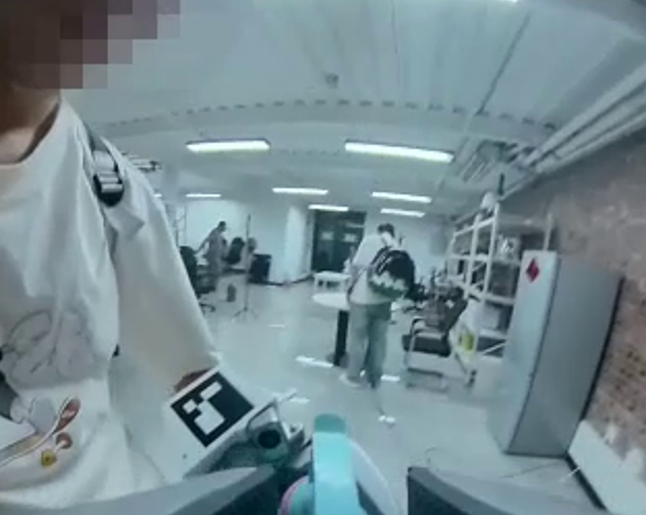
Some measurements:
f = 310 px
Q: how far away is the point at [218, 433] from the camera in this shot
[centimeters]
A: approx. 20.8 cm
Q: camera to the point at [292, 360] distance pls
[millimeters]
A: approx. 3602 mm
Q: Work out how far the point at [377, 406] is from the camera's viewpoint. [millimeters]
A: approx. 2653 mm
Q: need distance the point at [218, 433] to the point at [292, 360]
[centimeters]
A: approx. 357.9 cm
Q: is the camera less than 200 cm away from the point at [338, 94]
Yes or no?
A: no
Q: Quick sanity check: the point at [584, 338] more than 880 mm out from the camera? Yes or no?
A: yes
